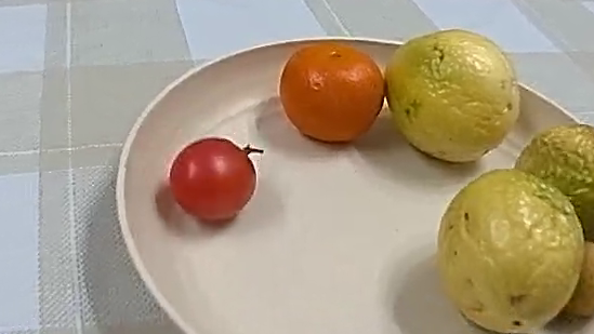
Seen from the camera, does reaching the small brown fruit at (589, 280) from its left put the hand between the tomato at (210, 181) and the small brown fruit at (589, 280)?
yes
Which way, leftward or rightward in the camera's view, must the small brown fruit at (589, 280) be slid to knock into the tomato at (210, 181)?
leftward
